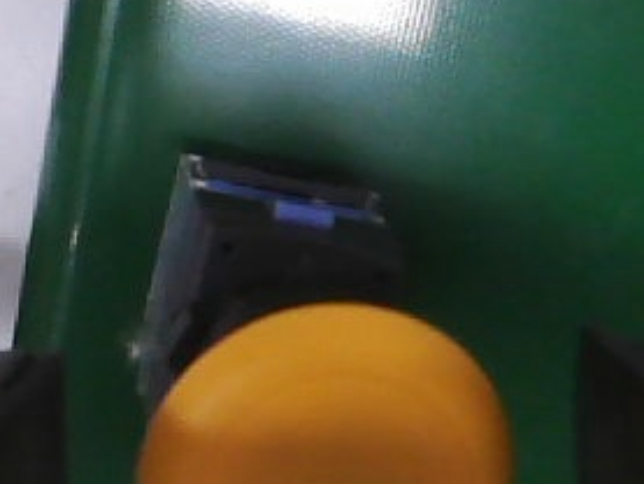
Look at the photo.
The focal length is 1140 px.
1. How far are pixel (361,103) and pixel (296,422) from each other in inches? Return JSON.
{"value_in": 3}
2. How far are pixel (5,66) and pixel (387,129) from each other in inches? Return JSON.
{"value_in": 4}
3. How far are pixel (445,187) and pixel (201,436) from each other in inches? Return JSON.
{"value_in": 3}
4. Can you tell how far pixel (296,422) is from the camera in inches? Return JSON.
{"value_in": 5}
